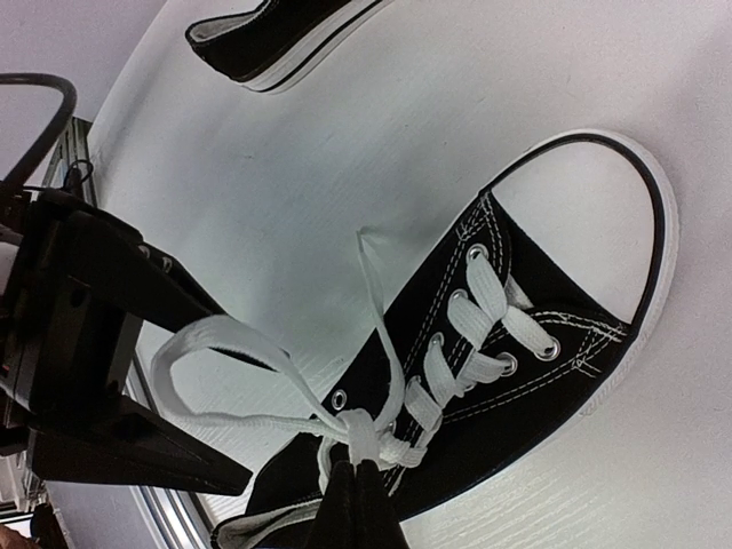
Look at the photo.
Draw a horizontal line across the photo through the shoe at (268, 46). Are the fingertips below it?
yes
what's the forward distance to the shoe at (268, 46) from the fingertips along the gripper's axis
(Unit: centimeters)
18.6 cm
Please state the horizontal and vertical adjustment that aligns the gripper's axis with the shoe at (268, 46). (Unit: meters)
left: 0.056 m, up: 0.119 m
